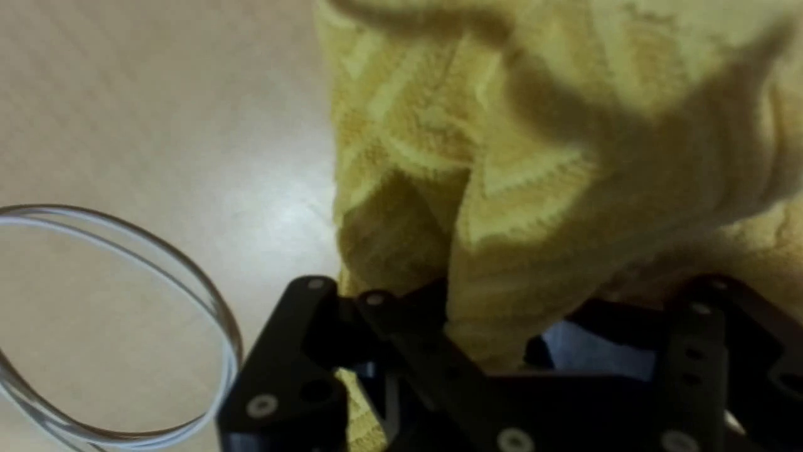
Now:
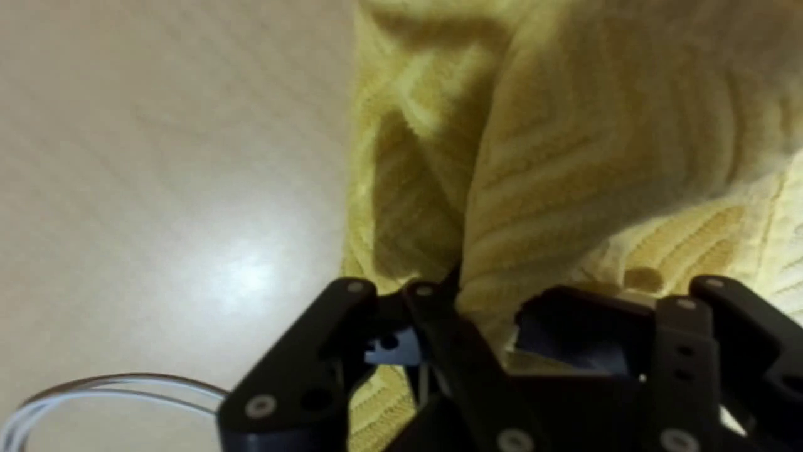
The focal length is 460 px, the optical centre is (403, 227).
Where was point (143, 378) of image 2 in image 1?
[56, 211]
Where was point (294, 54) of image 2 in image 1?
out of view
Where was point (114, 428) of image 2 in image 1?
[37, 266]
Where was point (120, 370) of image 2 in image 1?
[35, 200]
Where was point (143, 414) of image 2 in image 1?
[63, 254]
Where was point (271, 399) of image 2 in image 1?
on the gripper
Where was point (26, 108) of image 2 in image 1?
out of view
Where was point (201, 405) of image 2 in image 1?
[118, 252]
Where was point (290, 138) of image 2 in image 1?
out of view
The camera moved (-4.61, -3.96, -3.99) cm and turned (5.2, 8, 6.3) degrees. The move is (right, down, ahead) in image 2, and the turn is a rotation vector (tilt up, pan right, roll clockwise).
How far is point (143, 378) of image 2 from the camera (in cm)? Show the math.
Match in image 1: (56, 211)
Lens distortion: small
With the camera's turn undone = (56, 211) rotated by (-5.2, -8, -6.3) degrees = (-57, 301)
Parallax in x = -57 - 143 = -200 px
Pixels from centre = -57 - 403 = -460 px
Depth = (focal length × move right - pixels from centre × move ahead) / parallax = (460 × (-4.61) - (-460) × (-3.99)) / (-200) = (-2120.6 - 1835.4) / (-200) = -3956 / (-200) = 19.8 cm
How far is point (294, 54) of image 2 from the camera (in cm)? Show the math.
Match in image 1: out of view, so can't triangulate
Depth ≈ 15.7 cm
